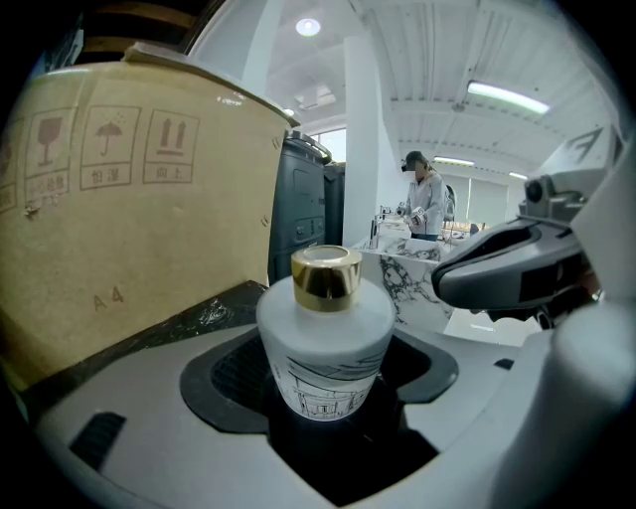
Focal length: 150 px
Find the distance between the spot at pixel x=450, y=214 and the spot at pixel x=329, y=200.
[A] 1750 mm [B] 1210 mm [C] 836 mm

B

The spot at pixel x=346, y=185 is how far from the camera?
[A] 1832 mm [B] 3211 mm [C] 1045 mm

C

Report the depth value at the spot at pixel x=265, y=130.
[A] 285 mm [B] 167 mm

B

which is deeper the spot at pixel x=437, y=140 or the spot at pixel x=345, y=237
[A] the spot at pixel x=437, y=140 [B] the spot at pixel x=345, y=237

A

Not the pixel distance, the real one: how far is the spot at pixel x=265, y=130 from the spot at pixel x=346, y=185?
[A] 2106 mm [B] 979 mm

B

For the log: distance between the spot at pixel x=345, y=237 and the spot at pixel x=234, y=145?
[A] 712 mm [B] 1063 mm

B

